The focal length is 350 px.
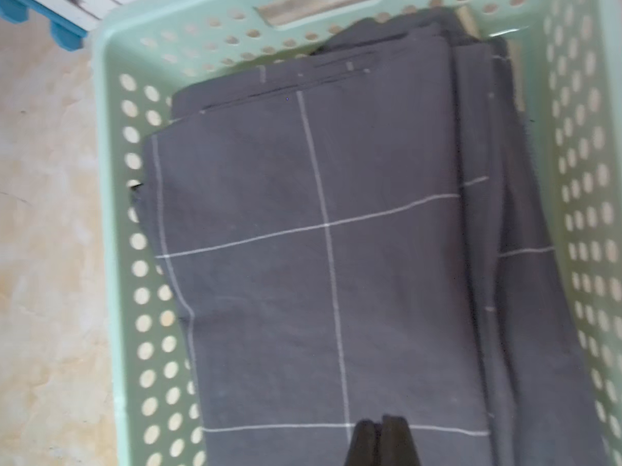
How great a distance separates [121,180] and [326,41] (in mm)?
134

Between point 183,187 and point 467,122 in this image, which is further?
point 183,187

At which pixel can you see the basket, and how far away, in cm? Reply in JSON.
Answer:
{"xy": [116, 267], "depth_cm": 20.6}

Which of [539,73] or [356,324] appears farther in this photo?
[539,73]

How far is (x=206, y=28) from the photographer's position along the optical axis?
20.2 cm

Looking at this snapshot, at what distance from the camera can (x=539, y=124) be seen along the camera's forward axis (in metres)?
0.193

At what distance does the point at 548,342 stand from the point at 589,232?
0.055 m

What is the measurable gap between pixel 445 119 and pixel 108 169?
178 millimetres

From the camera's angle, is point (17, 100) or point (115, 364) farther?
point (17, 100)

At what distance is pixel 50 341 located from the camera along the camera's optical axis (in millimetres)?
346

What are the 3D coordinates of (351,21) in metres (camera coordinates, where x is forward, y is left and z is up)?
(0.195, -0.024, 0.108)

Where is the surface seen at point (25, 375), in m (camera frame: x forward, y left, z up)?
(0.356, 0.250, -0.122)

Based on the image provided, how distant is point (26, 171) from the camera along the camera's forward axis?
37.0 cm

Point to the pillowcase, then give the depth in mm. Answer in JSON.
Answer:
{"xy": [335, 267], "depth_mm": 170}

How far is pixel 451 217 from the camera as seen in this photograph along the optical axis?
0.488ft

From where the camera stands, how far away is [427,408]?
0.151 m

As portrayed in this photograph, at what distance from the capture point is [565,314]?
0.134 metres

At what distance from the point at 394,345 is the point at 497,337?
47 mm

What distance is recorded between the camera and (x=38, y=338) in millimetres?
352
